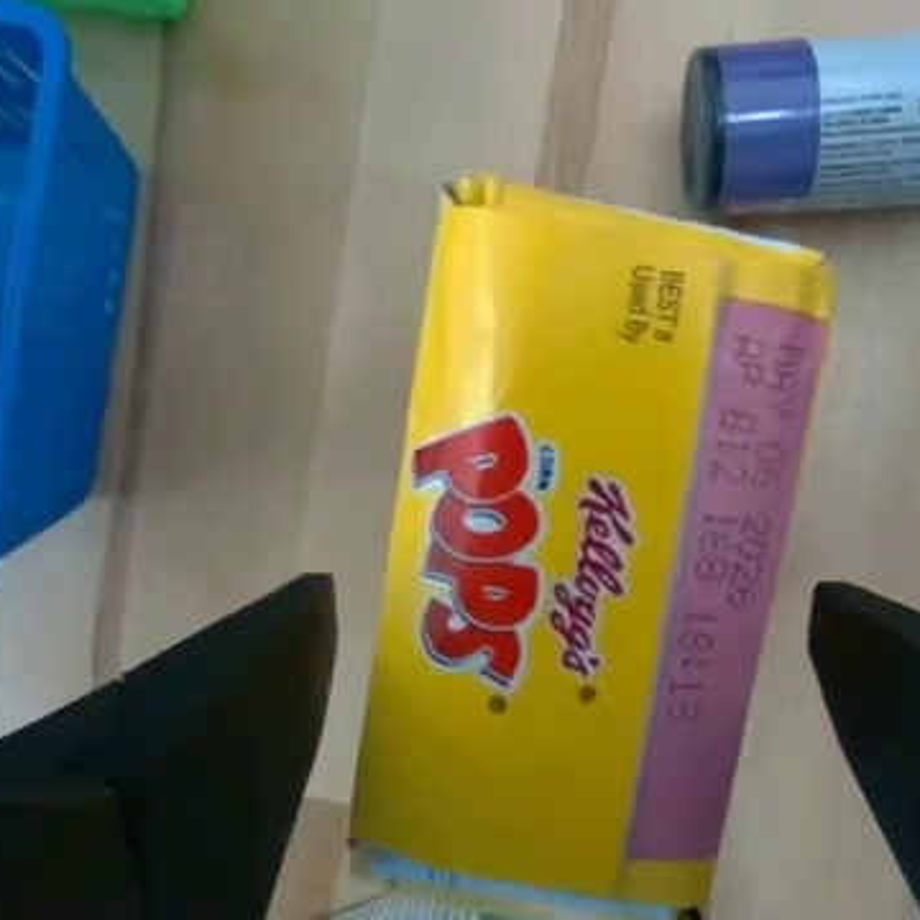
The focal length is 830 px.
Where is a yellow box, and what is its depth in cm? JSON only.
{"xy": [627, 330], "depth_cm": 7.8}
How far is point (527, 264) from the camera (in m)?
0.079
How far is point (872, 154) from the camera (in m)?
0.165
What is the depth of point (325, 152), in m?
0.202
